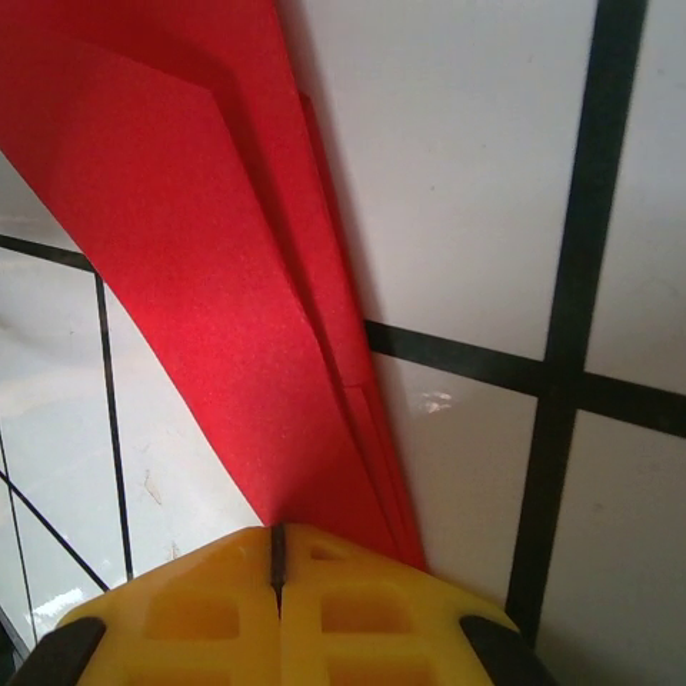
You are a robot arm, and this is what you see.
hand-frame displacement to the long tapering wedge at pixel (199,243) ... 1 cm to the left, then 5 cm up, then 1 cm forward.
